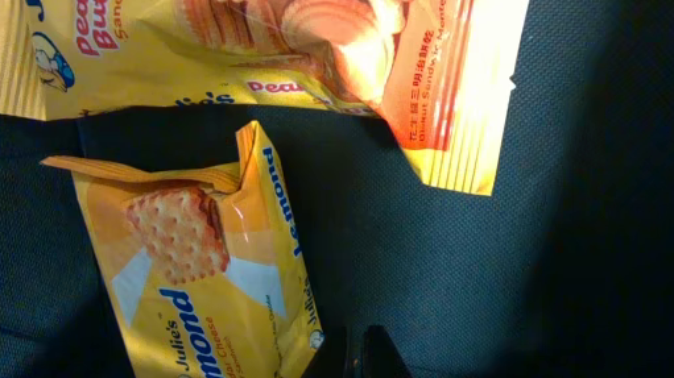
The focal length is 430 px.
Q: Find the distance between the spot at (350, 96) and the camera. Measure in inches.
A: ~3.2 inches
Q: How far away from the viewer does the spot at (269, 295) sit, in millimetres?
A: ~105 millimetres
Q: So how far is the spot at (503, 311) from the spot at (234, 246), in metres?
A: ~0.071 metres
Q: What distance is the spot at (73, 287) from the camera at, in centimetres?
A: ~13.4 centimetres
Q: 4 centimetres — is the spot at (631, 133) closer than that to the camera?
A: no
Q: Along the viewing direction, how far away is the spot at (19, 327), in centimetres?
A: ~12.0 centimetres
